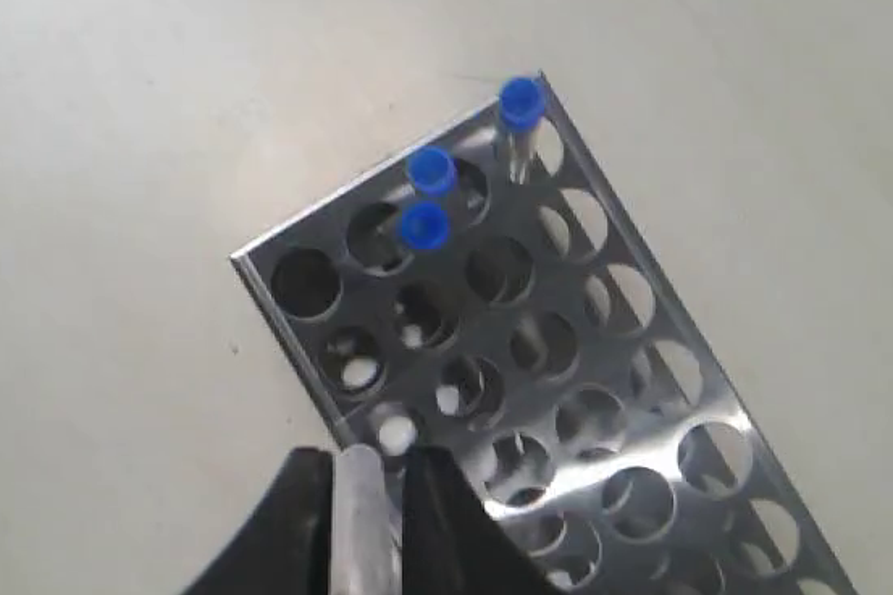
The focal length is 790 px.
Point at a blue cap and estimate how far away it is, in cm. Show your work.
Location: (522, 99)
Endpoints: (523, 76), (523, 131)
Size in pixels = 131 - 76 = 55 px
Actual size ~ 1.4 cm
Depth = focal length * actual size / size in pixels = 790 * 1.4 / 55 = 20.1 cm
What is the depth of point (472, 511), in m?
0.096
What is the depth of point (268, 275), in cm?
23.1
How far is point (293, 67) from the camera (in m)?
0.324
